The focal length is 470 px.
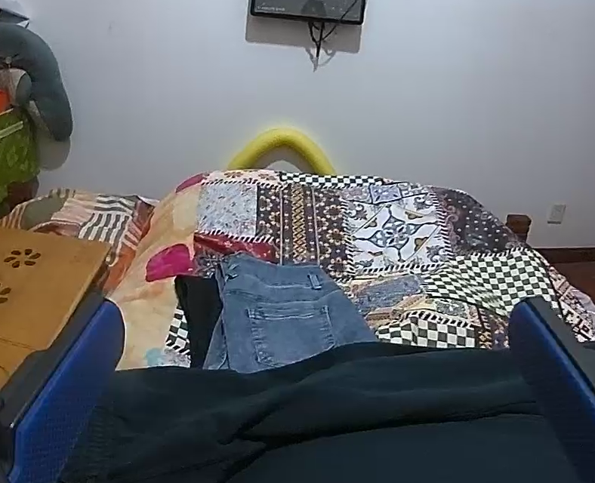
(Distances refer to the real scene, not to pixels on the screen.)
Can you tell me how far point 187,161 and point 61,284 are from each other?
1.04 metres

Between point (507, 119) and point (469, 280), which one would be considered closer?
point (469, 280)

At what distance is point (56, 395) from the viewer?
8.1 cm

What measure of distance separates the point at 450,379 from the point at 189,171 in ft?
4.72

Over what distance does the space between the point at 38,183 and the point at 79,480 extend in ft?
5.48

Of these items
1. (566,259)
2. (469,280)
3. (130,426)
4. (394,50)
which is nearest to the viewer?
(130,426)

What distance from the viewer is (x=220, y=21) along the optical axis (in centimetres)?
148.1

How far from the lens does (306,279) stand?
2.502ft

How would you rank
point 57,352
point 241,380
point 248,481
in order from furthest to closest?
point 241,380, point 248,481, point 57,352

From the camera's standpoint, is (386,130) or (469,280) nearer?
(469,280)

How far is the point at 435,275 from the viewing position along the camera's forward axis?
0.74 meters

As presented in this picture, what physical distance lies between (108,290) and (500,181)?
156.4 cm

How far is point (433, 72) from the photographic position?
158.7 cm

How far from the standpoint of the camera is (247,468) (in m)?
0.40

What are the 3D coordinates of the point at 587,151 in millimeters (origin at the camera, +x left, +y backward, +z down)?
(-1296, -1757, -361)

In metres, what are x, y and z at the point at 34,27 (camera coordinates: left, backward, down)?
(1.028, -1.437, -0.775)

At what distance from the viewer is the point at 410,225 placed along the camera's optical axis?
93.0 cm

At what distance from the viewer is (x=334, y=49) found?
1.54 m

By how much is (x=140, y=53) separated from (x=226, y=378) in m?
1.38

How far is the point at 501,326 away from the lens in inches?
25.16

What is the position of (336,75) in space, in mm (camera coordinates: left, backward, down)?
(-138, -1585, -590)

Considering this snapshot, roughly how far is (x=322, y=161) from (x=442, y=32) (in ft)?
2.17

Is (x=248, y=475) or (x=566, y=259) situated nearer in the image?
(x=248, y=475)
